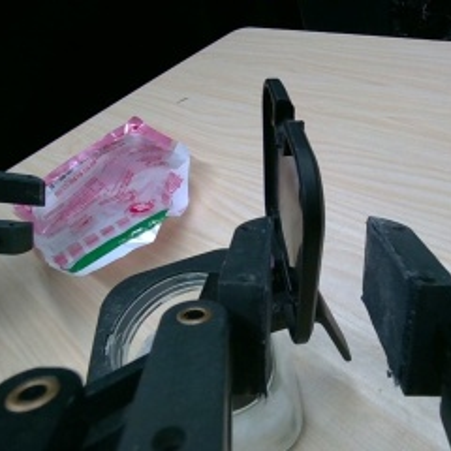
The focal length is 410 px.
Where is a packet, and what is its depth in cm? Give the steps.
Location: (115, 190)
Edge pixels: (39, 248), (187, 149)
Apparent size = √((187 - 39)² + (248 - 149)²) = 178 px
Actual size ≈ 14.9 cm
Distance from the camera = focal length × actual size / apparent size = 410 × 14.9 / 178 = 34.3 cm
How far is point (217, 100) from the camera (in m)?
0.503
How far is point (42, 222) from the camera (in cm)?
37.2
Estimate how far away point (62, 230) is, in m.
0.343
